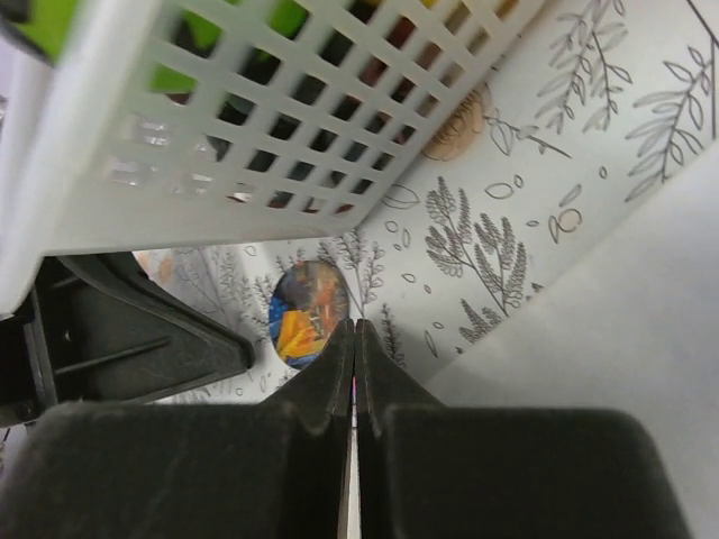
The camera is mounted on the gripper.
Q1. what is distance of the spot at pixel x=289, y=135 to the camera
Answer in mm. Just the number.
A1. 107

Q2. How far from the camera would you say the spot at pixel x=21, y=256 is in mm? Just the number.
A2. 82

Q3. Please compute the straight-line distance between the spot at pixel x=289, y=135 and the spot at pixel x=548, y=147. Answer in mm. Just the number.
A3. 71

